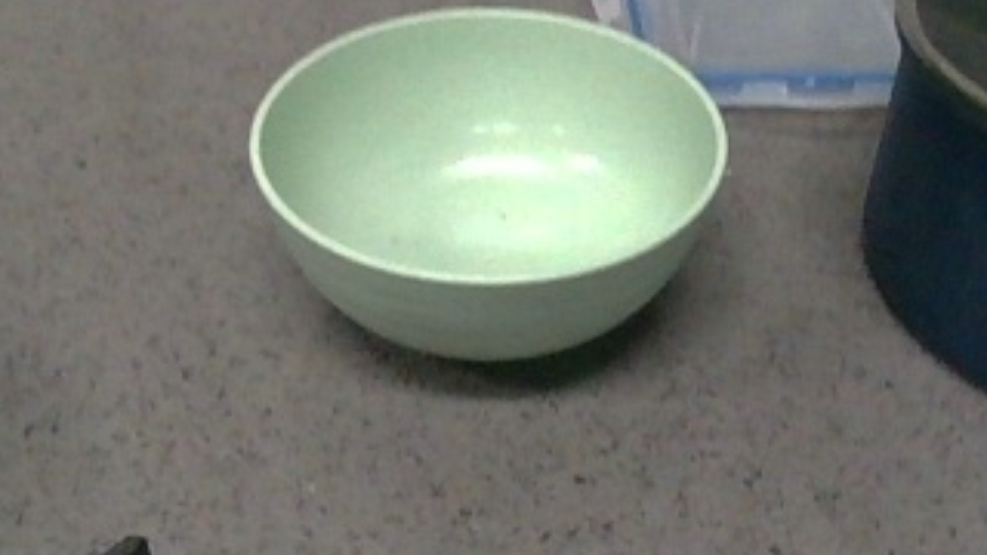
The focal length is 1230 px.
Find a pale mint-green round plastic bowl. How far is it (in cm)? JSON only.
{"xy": [485, 177], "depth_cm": 40.7}
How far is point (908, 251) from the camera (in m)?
0.374
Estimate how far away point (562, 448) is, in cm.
34.3
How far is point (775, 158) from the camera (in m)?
0.446
